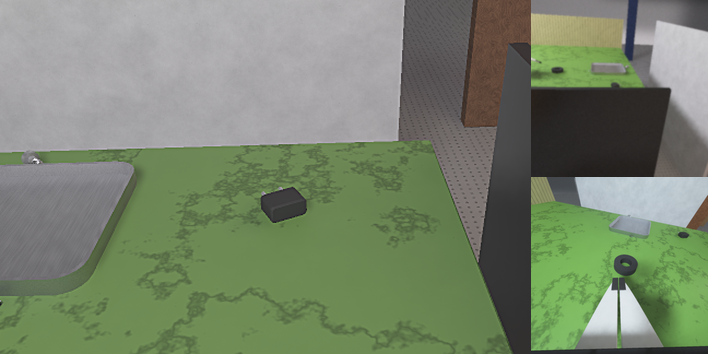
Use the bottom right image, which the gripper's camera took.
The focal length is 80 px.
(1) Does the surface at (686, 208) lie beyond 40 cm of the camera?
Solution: yes
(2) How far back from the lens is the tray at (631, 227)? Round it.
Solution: 43 cm
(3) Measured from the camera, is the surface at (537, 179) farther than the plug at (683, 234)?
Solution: yes
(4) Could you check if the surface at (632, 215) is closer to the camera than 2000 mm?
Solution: yes
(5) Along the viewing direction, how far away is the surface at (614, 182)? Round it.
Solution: 73 cm
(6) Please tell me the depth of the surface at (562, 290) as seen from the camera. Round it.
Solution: 18 cm
